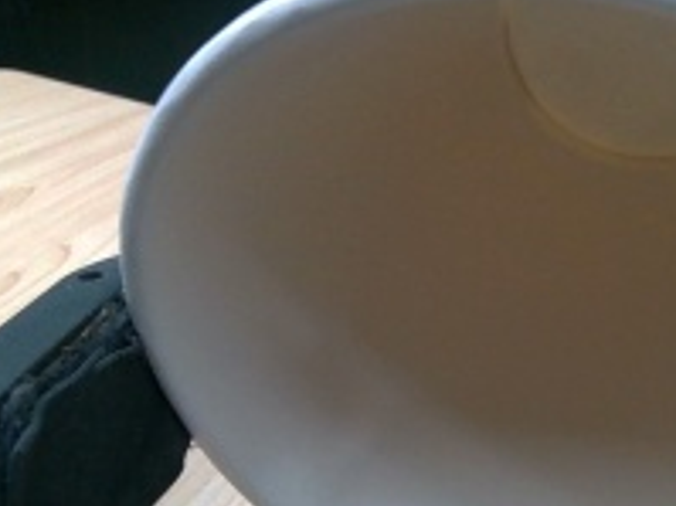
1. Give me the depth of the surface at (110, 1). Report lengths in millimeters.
1370 millimeters
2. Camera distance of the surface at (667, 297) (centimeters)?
10.6 centimeters
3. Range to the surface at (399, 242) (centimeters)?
10.5 centimeters
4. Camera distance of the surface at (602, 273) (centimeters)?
11.5 centimeters
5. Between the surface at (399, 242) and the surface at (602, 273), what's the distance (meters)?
0.035 meters
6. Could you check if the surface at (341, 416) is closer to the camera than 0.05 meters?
no
